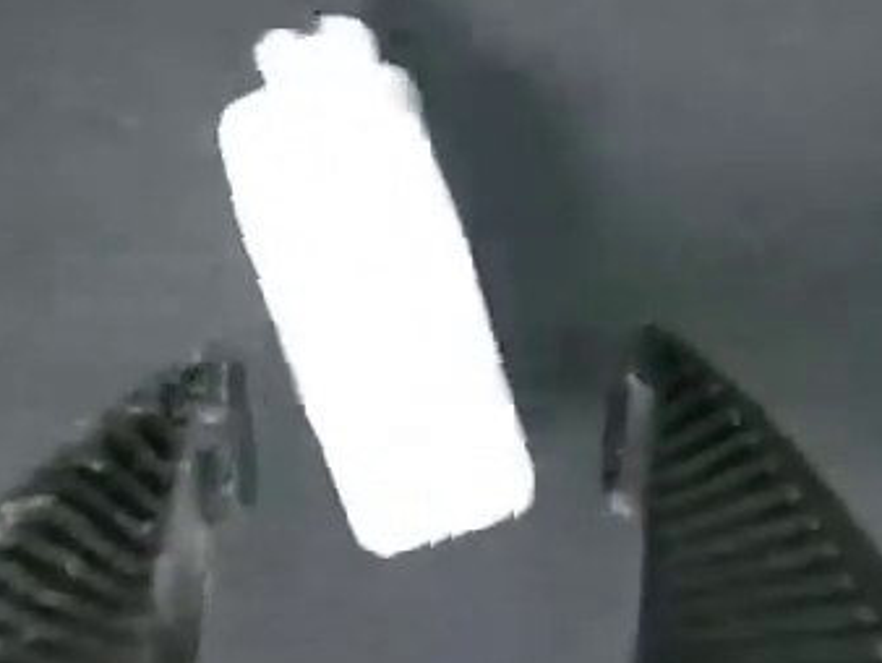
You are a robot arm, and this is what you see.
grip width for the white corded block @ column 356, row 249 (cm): 2.2
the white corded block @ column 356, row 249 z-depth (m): 0.123
